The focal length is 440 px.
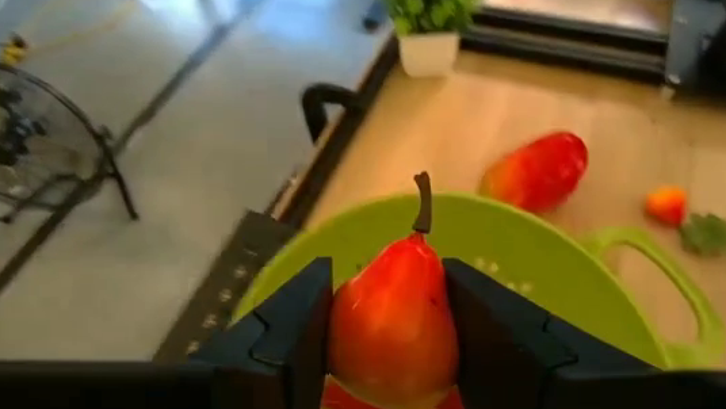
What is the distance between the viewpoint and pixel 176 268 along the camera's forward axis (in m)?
1.377

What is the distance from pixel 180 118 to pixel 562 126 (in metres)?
1.631

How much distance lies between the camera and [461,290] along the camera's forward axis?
0.090m

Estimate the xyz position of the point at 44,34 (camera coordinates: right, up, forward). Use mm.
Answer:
(-1703, 908, 2234)

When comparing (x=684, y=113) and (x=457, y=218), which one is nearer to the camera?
(x=457, y=218)

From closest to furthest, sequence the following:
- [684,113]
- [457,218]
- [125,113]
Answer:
1. [457,218]
2. [684,113]
3. [125,113]

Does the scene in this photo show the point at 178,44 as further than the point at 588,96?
Yes

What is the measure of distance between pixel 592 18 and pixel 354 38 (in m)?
1.539

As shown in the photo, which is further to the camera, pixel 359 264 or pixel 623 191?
pixel 623 191

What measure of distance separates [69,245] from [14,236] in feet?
0.794

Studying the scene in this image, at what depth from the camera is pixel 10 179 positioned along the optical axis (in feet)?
4.698

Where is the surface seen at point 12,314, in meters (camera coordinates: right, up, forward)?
(-1.109, -0.350, 1.327)

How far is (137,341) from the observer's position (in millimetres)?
1251

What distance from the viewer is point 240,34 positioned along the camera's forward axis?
2078mm

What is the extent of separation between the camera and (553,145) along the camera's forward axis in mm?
409

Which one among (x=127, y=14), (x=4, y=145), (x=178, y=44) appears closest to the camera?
(x=4, y=145)

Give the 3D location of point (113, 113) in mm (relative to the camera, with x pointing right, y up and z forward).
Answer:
(-1078, 394, 1828)

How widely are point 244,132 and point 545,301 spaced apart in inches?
64.63

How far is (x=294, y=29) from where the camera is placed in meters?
2.064

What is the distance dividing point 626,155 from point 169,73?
195.8cm

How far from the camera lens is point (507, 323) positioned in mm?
73

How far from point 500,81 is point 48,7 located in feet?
9.388

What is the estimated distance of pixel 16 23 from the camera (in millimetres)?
2323
